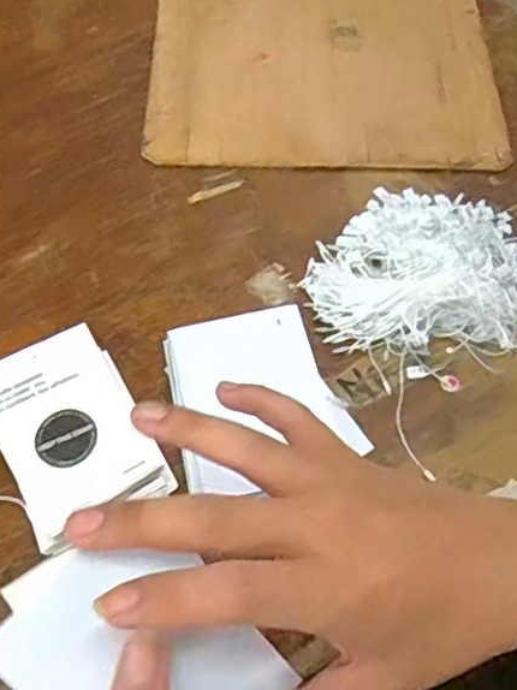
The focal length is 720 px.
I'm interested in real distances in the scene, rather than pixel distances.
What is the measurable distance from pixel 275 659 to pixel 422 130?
13.94 inches

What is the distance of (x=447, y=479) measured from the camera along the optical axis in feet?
1.224

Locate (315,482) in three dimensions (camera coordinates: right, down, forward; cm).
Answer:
(2.1, 5.0, 26.5)

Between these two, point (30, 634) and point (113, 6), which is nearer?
point (30, 634)

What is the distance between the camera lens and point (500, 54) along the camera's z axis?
1.737 feet

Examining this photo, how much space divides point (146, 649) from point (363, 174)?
1.080ft

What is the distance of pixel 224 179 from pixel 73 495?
0.754ft

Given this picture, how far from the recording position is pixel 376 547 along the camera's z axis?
24.9 cm

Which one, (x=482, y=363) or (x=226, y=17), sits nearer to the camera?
(x=482, y=363)

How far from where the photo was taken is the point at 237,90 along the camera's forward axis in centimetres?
50.2

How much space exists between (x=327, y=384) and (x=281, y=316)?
0.046 m

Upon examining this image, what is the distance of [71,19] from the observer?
0.536 metres

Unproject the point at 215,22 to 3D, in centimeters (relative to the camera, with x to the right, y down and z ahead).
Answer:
(-3.3, -24.7, 53.7)

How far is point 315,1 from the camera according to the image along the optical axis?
553mm

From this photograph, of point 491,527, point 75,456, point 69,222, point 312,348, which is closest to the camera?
point 491,527

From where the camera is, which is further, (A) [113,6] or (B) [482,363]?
(A) [113,6]

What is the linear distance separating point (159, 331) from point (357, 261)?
125 mm

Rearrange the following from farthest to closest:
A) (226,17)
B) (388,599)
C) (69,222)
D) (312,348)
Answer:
(226,17)
(69,222)
(312,348)
(388,599)

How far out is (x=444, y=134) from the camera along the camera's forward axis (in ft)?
1.589

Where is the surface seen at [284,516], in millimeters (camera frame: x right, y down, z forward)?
(9, 59, 253)

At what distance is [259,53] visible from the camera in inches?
20.59

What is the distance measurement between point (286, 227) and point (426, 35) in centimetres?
21.2

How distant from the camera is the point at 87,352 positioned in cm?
37.2
